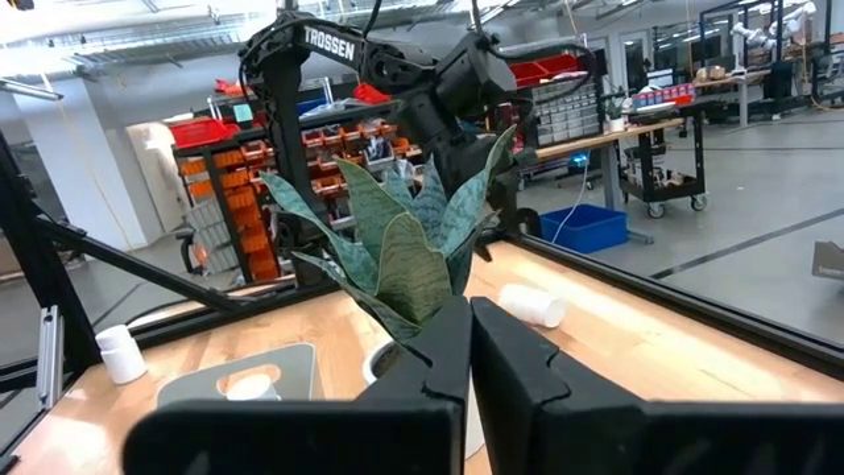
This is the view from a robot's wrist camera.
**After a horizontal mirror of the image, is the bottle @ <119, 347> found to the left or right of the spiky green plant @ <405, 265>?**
right

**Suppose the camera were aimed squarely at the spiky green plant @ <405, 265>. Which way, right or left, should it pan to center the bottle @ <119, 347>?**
left

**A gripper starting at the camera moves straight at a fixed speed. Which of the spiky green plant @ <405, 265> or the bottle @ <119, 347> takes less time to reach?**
the spiky green plant

